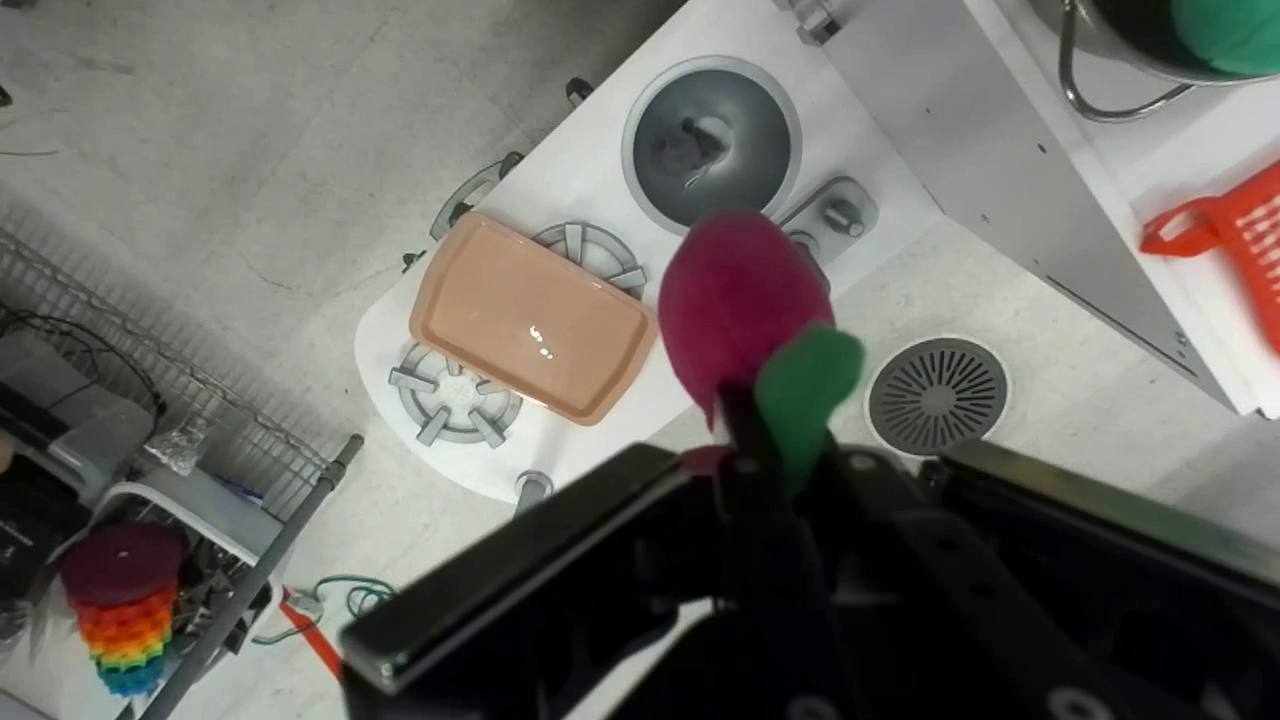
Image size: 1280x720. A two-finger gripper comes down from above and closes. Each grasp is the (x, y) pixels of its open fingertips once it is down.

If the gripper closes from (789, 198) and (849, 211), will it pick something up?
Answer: No

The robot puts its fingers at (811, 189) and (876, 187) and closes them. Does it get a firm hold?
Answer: No

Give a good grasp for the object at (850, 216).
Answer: [[810, 207], [869, 220]]

